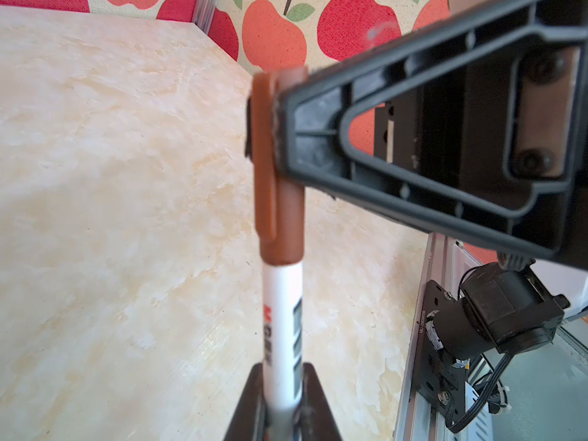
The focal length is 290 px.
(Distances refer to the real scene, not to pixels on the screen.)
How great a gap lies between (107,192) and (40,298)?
0.383ft

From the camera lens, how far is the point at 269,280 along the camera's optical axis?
66mm

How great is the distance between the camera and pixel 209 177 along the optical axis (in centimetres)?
38.9

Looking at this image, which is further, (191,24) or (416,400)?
(191,24)

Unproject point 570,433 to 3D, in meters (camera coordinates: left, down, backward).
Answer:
(-0.406, 0.292, -0.460)

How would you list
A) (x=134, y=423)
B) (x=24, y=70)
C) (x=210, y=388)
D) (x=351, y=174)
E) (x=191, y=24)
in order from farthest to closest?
(x=191, y=24), (x=24, y=70), (x=210, y=388), (x=134, y=423), (x=351, y=174)

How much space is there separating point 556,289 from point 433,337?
5.70 inches

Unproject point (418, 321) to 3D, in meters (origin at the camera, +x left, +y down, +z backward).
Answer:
(-0.179, 0.136, -0.436)

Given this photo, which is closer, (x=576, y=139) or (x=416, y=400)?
(x=576, y=139)

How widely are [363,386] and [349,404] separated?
0.029 meters

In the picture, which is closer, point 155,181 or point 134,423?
point 134,423

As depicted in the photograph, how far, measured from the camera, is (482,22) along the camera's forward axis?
63 mm

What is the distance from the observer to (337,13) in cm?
59.5

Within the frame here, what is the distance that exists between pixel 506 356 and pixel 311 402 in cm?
35.7

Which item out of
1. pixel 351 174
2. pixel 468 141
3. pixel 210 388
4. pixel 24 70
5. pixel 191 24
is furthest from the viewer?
pixel 191 24

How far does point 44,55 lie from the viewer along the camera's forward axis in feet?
1.196

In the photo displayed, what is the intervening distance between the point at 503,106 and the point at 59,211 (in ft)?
1.081

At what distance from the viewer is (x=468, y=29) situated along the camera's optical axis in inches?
2.49

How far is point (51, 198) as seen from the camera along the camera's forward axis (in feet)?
0.867

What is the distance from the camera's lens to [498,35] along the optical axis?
0.218ft

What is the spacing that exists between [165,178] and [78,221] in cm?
10.7

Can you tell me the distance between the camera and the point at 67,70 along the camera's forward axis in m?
0.372

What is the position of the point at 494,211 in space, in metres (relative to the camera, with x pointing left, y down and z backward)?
(-0.049, -0.002, -0.073)
